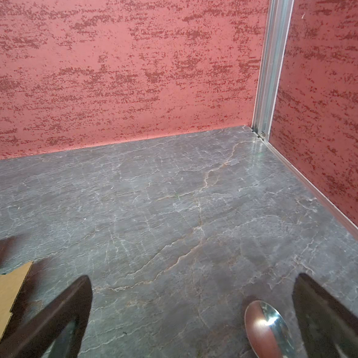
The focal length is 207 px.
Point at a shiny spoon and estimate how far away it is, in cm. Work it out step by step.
Location: (268, 328)
Opposite edges: (247, 337), (286, 325)
Span in pixels = √((286 - 247)² + (337 - 325)²) = 41 px
True span ≈ 3.4 cm
Depth = focal length × true span / span in pixels = 207 × 3.4 / 41 = 17.2 cm
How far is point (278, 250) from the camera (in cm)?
23.4
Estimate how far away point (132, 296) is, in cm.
20.1
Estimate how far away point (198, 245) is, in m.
0.244
